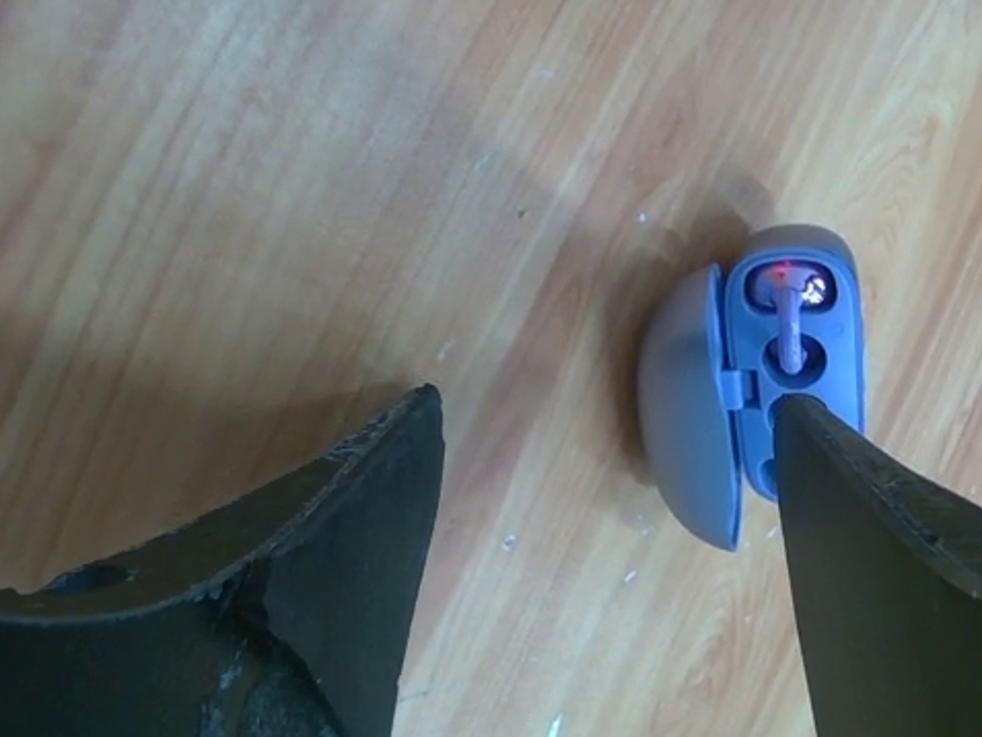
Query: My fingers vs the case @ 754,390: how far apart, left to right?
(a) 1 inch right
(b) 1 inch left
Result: a
